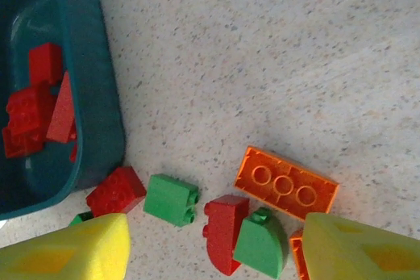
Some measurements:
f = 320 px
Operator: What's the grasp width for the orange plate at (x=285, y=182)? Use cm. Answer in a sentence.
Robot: The orange plate at (x=285, y=182) measures 3.4 cm across.
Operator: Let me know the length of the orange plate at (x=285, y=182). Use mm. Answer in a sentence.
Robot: The span of the orange plate at (x=285, y=182) along its longest direction is 64 mm.
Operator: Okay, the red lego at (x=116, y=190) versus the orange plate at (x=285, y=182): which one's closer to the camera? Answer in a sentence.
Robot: In the depth comparison of the red lego at (x=116, y=190) and the orange plate at (x=285, y=182), the closer one is the orange plate.
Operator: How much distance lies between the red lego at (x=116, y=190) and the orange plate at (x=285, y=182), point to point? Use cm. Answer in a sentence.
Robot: The vector from the red lego at (x=116, y=190) to the orange plate at (x=285, y=182) has a length of 14.5 cm.
